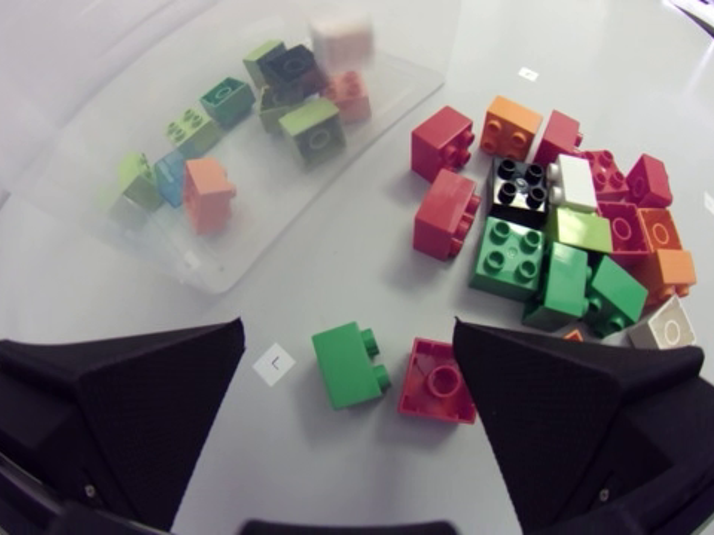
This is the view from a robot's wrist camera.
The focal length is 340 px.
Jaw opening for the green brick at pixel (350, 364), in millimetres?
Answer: 21mm.
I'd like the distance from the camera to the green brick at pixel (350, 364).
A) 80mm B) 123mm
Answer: B
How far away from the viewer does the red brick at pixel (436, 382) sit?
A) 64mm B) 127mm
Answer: B
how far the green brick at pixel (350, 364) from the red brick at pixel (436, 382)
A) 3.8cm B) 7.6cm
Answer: A
